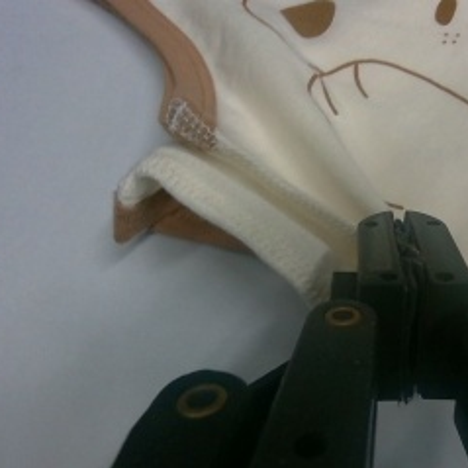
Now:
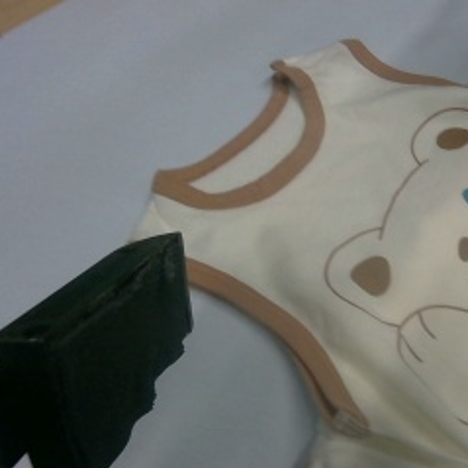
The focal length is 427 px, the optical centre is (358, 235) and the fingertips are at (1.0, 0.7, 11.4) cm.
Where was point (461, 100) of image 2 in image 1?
out of view
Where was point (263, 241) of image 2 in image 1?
out of view
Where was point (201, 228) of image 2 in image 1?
out of view
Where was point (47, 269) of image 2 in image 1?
out of view
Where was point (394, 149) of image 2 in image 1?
out of view
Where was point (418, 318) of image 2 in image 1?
[352, 69]
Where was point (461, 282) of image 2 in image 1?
[427, 45]
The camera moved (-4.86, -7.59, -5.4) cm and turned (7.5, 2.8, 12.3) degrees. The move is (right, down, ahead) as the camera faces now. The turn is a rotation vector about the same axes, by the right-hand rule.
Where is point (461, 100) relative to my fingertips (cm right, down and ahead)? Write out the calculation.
In image 1: out of view, so can't triangulate
Depth: about 29.1 cm
Right of the camera = (x - centre x) * depth / focal length = (461 - 358) * 29.1 / 427 = 7.0 cm
Down from the camera = (y - centre y) * depth / focal length = (100 - 235) * 29.1 / 427 = -9.2 cm
From the fingertips = (right, down, depth) - fingertips = (7.0, -9.2, 29.1) - (1.0, 0.7, 11.4) = (6.0, -9.9, 17.7) cm
Would closing now pinch that exact spot? no
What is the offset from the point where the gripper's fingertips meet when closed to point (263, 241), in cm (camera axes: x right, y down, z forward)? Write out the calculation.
In image 1: out of view, so can't triangulate
Depth: about 22.7 cm
Right of the camera = (x - centre x) * depth / focal length = (263 - 358) * 22.7 / 427 = -5.1 cm
Down from the camera = (y - centre y) * depth / focal length = (241 - 235) * 22.7 / 427 = 0.3 cm
From the fingertips = (right, down, depth) - fingertips = (-5.1, 0.3, 22.7) - (1.0, 0.7, 11.4) = (-6.1, -0.4, 11.3) cm
Would closing now pinch that exact spot? no
